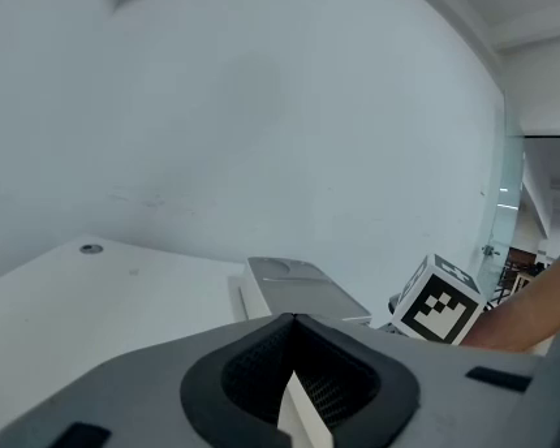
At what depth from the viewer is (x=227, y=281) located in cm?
49.1

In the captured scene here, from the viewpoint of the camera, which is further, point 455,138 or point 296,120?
point 455,138

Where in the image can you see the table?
(69, 304)

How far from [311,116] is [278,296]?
615mm

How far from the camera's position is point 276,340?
0.285 ft

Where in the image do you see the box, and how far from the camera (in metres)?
(255, 300), 0.344 metres

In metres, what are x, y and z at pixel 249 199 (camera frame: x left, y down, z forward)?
(0.105, -0.082, 0.665)

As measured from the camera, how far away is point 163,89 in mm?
513

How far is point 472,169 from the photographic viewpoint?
0.934 meters

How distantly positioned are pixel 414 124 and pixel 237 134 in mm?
816

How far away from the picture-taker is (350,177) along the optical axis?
735mm

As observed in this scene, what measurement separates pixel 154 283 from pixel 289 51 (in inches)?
33.13

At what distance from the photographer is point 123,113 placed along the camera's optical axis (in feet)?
1.635

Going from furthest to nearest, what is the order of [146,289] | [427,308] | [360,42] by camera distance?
[360,42] > [146,289] > [427,308]

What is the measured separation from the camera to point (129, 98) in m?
0.491

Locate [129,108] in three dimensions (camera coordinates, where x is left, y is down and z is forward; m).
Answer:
(0.496, -0.370, 0.500)

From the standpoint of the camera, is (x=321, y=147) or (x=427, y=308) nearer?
(x=427, y=308)

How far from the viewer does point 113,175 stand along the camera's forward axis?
21.08 inches

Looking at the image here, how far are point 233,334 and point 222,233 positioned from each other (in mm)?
615
